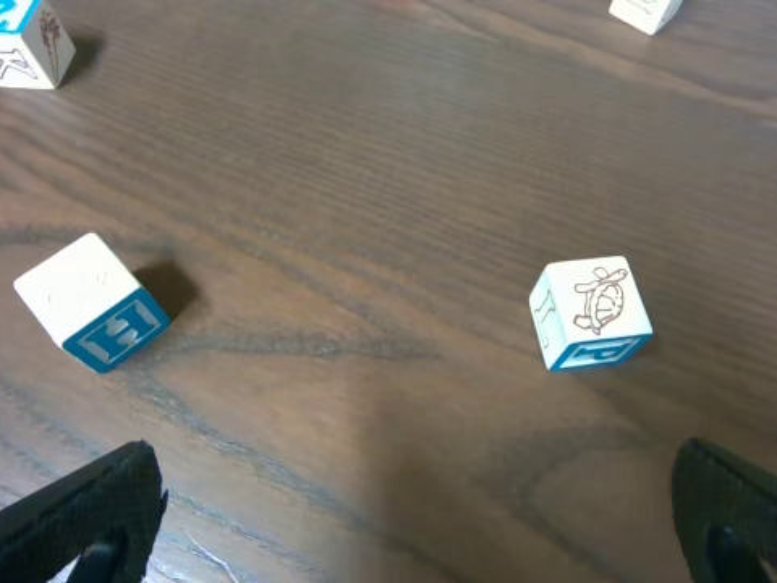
**Operator check: the block at (x=101, y=316) left or right of TCP? Format: JSON**
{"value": "left"}

**The block at (x=101, y=316) — how far ahead of the fingertips along the approach axis? Answer in cm. Format: JSON**
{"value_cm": 7.6}

